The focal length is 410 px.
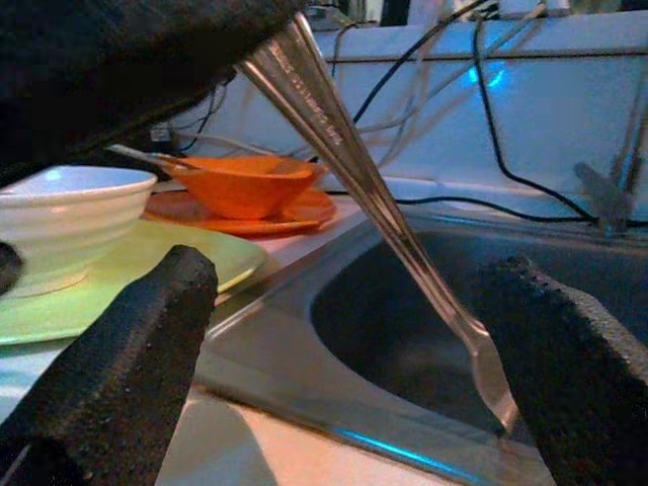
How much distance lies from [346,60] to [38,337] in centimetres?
51.3

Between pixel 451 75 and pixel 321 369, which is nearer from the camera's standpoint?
pixel 321 369

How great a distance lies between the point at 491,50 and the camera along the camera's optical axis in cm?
45.8

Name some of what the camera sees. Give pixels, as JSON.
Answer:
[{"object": "metal fork", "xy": [344, 152]}]

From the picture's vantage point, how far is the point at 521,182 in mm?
462

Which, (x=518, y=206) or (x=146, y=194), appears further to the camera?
(x=518, y=206)

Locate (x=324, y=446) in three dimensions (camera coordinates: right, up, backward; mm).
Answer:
(1, -70, -136)

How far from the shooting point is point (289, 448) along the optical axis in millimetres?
135

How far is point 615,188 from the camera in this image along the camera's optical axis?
41.6 centimetres

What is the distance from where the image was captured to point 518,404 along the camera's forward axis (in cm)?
8.3

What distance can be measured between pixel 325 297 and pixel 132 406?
0.796 feet

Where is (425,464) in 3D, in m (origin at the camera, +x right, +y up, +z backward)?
(0.033, -0.072, -0.127)

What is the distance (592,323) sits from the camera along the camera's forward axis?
6.6 centimetres

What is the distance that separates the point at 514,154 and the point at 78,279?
48.1 centimetres

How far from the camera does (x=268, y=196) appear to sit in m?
0.433

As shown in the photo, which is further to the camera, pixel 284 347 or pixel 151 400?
pixel 284 347

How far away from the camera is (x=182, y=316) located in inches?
3.13

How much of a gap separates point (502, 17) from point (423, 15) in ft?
0.404
